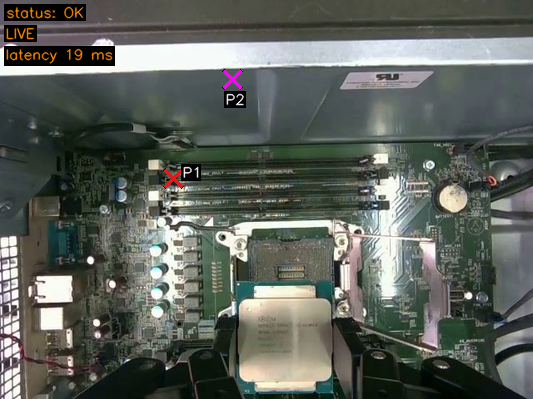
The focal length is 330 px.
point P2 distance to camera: 12 centimetres.
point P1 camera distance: 23 centimetres.
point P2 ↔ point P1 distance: 12 centimetres.
